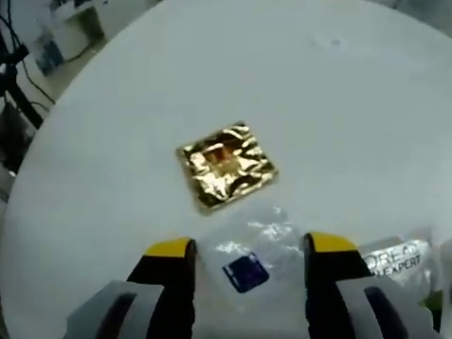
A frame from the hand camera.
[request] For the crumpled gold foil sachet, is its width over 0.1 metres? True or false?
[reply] false
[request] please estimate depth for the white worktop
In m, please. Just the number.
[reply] 0.209
